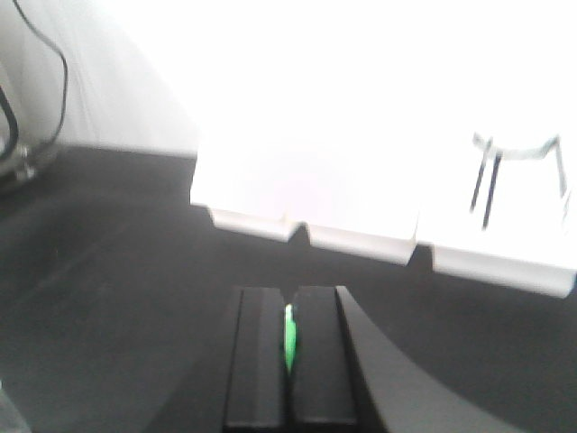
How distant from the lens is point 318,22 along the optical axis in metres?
0.636

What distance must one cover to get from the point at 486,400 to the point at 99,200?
0.672m

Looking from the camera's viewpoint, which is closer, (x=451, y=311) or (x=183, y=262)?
(x=451, y=311)

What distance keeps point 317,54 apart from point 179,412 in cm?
64.5

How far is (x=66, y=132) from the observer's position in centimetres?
108.0

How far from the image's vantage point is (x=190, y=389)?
0.256 feet

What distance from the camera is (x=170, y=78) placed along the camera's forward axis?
83.4cm

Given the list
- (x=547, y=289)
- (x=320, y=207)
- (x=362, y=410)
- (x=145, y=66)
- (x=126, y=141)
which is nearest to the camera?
(x=362, y=410)

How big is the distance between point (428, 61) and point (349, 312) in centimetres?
56.0

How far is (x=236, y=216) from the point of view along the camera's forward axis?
610 mm

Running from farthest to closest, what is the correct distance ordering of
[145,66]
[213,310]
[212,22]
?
[145,66], [212,22], [213,310]

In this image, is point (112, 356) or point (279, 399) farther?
point (112, 356)

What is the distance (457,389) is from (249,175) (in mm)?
408

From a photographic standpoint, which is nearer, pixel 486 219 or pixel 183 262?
pixel 486 219

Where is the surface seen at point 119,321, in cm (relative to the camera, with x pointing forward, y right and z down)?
(50.6, -18.9, 13.5)

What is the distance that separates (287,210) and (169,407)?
46.8 cm

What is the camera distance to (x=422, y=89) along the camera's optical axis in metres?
0.612

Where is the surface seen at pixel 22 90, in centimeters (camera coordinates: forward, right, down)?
(103.4, -60.8, -25.5)

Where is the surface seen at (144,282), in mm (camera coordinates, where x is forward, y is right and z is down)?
(560, -178, 102)

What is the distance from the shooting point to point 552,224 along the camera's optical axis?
475mm

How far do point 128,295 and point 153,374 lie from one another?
0.140m

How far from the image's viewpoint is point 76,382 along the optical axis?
0.438m

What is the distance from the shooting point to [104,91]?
0.942m
